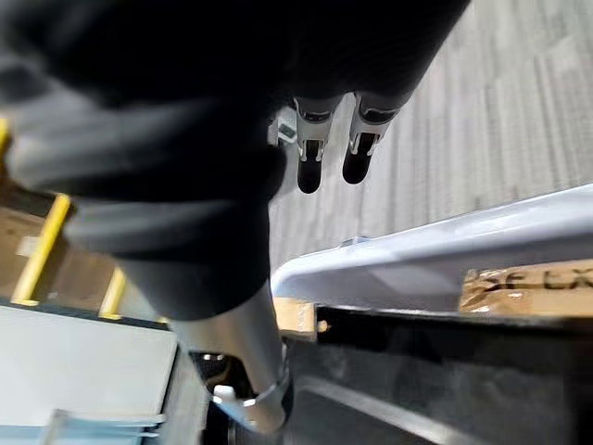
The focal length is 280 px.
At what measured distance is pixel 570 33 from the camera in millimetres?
517

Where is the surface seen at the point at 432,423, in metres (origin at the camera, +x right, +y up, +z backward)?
(0.053, -0.071, -0.103)

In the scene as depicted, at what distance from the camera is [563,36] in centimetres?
52.8

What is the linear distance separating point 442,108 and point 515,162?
10.78 inches

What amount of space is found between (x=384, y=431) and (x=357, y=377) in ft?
0.07

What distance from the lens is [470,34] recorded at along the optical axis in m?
0.73

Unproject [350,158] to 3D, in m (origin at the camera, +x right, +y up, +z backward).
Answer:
(0.036, 0.042, -0.162)

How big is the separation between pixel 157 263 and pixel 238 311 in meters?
0.02

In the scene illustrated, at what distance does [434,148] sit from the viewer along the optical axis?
2.375ft

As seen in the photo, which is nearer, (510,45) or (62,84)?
(62,84)

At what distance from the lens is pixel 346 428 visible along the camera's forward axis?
123mm

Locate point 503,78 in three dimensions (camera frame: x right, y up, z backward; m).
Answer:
(0.479, 0.343, -0.618)

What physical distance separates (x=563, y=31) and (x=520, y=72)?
0.10 m

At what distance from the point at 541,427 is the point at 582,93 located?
66.7cm

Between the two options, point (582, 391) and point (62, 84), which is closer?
point (62, 84)

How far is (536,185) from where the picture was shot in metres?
0.50

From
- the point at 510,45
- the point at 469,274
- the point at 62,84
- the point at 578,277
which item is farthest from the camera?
the point at 510,45

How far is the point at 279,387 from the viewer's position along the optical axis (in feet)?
0.30

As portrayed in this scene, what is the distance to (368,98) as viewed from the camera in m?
0.11

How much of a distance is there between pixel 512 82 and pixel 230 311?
80.2 cm

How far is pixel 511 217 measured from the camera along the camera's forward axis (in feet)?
0.35

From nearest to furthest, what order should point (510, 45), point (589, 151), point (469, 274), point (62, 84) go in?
point (62, 84)
point (469, 274)
point (589, 151)
point (510, 45)

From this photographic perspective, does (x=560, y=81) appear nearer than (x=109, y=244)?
No
